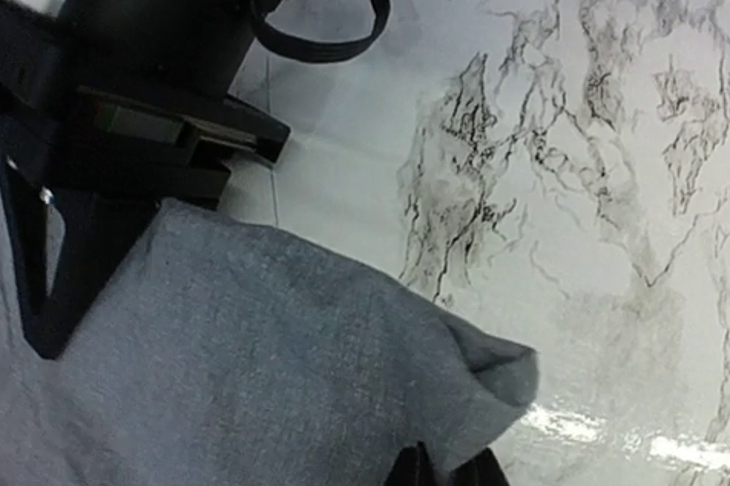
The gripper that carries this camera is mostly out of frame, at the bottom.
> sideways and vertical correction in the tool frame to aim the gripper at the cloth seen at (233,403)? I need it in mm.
Move 60 mm left and 20 mm down.
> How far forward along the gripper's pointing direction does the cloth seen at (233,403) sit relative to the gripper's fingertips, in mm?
The cloth seen at (233,403): 33 mm.
